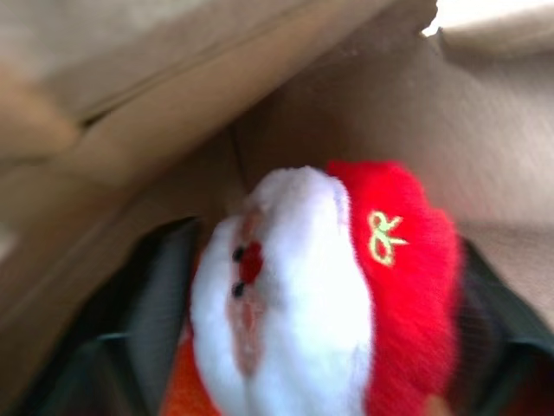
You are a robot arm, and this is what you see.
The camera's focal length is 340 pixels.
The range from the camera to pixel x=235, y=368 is 7.1 centimetres.
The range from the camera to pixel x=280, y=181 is 8.3 centimetres.
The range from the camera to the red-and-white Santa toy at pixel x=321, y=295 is 6.4 centimetres.
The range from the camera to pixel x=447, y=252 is 6.7 centimetres.
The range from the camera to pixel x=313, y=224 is 7.0 centimetres.
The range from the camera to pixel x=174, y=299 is 7.2 centimetres.
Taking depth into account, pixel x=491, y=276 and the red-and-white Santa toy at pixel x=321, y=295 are 3.5 centimetres apart.
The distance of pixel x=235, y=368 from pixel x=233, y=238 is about 2.9 centimetres.
